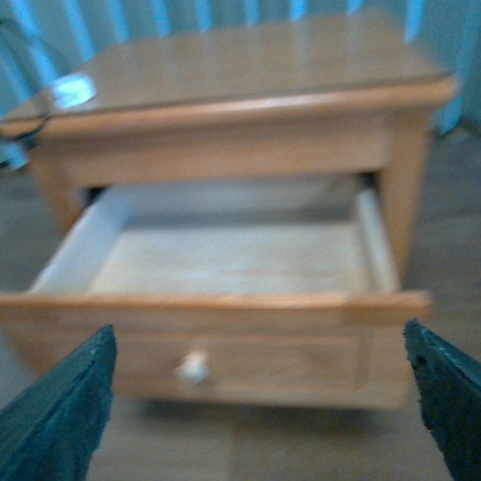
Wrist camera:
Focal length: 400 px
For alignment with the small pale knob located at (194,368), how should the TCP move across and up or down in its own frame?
33 mm to the left; 195 mm down.
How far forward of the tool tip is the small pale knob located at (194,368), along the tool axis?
169 mm.
